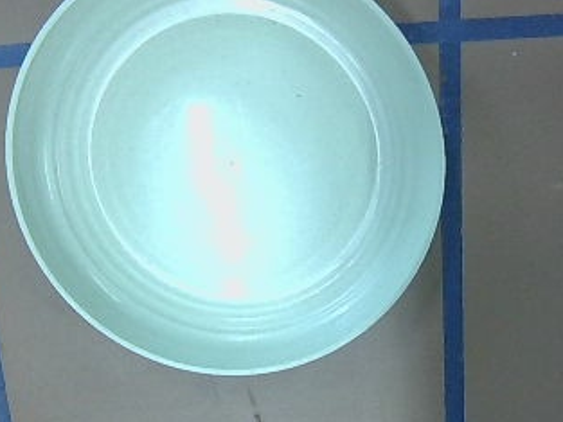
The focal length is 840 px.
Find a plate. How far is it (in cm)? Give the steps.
Location: (227, 153)
Opposite edges: (6, 155), (443, 155)
Size in the image = 443 − 6 = 437 px
True size ≈ 19.4 cm
Depth = focal length × true size / size in the image = 840 × 19.4 / 437 = 37.3 cm
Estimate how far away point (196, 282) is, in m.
0.41
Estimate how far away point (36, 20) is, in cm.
38.4
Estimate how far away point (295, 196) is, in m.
0.39
